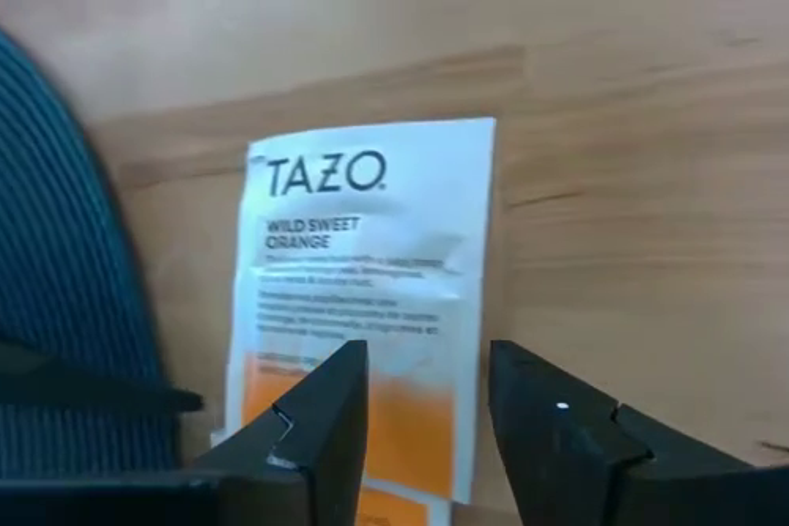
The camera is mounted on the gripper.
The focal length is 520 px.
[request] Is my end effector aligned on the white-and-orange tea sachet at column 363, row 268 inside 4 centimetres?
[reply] Yes.
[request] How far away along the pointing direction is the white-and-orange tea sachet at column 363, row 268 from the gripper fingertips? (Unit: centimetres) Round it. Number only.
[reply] 2
